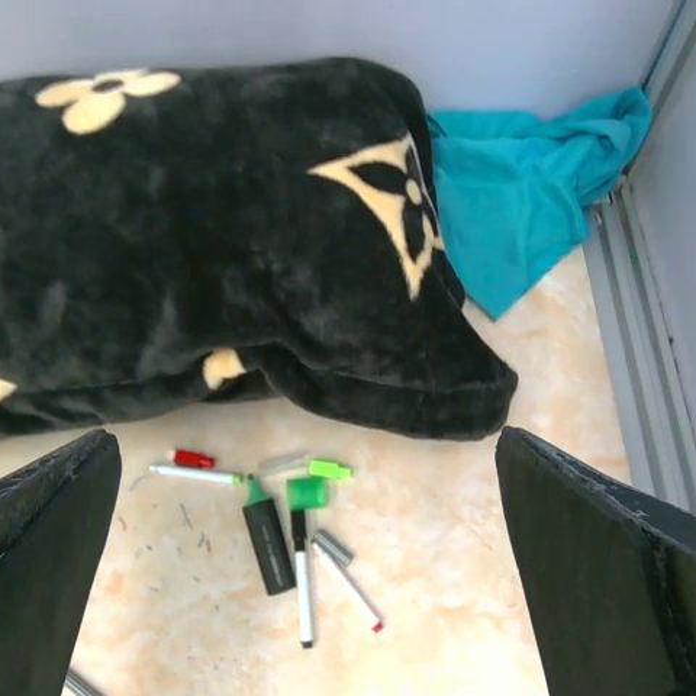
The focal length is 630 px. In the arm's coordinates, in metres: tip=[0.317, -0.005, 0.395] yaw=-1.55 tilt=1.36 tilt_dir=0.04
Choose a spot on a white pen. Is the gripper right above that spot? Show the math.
White pen: pixel (361, 601)
Where the gripper would land: (358, 611)
Offset right in the image ≈ 0.003 m
Offset up in the image ≈ 0.007 m
Image right, in the arm's axes = (cos(yaw), sin(yaw)) = (cos(-1.55), sin(-1.55)) = (0.021, -1.000)
Image up, in the arm's axes = (-sin(yaw), cos(yaw)) = (1.000, 0.021)
Move = offset right · image right + offset up · image up = 0.003 · (0.021, -1.000) + 0.007 · (1.000, 0.021) = (0.007, -0.003) m
New position = tip + move = (0.317, -0.005) + (0.007, -0.003) = (0.324, -0.008) m
Length of the move = √(0.007² + (-0.003)²) = 0.008 m
Lined up (within 0.02 m)? 0.008 < 0.02, so yes
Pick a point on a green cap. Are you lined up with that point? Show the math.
Green cap: pixel (305, 489)
Where the gripper would land: (358, 611)
Offset right in the image ≈ -0.041 m
Offset up in the image ≈ 0.094 m
Image right, in the arm's axes = (cos(yaw), sin(yaw)) = (cos(-1.55), sin(-1.55)) = (0.021, -1.000)
Image up, in the arm's axes = (-sin(yaw), cos(yaw)) = (1.000, 0.021)
Move = offset right · image right + offset up · image up = -0.041 · (0.021, -1.000) + 0.094 · (1.000, 0.021) = (0.093, 0.043) m
New position = tip + move = (0.317, -0.005) + (0.093, 0.043) = (0.410, 0.038) m
Length of the move = √(0.093² + 0.043²) = 0.102 m
Lined up (within 0.02 m)? 0.102 ≥ 0.02, so no
